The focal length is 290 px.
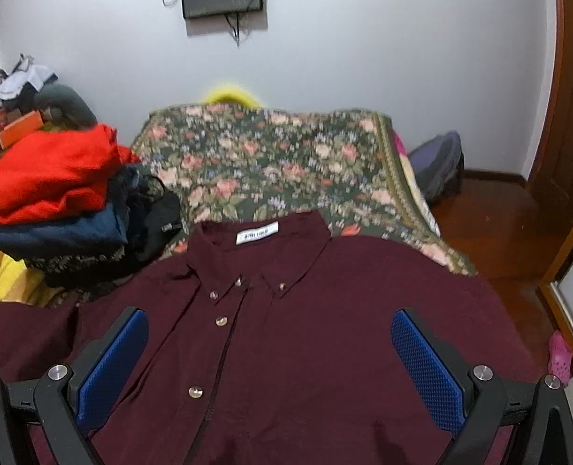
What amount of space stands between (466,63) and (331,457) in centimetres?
187.6

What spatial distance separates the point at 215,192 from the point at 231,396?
360mm

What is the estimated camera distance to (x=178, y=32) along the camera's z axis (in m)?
1.156

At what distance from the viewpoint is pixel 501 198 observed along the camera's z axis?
1.528m

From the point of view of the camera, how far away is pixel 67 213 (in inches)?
12.46

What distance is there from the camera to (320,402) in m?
0.197

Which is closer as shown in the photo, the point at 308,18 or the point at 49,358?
the point at 49,358

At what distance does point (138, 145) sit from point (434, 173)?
1.343 metres

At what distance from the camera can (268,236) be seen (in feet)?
1.293

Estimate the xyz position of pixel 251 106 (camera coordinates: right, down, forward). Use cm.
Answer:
(-18.3, -68.7, 145.4)

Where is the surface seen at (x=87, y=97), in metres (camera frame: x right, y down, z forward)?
(-1.192, -0.828, 1.304)

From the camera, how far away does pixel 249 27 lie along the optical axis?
117.3 centimetres

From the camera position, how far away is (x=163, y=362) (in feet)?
0.818

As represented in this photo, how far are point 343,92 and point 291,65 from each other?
317mm

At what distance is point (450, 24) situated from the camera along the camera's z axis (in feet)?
3.583

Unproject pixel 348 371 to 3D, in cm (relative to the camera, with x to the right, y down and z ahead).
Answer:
(5.3, 11.5, 21.8)

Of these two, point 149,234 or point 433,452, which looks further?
point 149,234

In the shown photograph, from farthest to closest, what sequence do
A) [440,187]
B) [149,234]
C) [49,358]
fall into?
[440,187] → [149,234] → [49,358]

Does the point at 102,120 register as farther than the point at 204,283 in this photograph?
Yes

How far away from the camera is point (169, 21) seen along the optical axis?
3.643 feet

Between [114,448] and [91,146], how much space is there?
16.59 inches

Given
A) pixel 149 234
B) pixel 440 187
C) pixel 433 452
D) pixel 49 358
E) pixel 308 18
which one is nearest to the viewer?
pixel 433 452

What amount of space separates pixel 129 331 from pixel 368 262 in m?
0.295
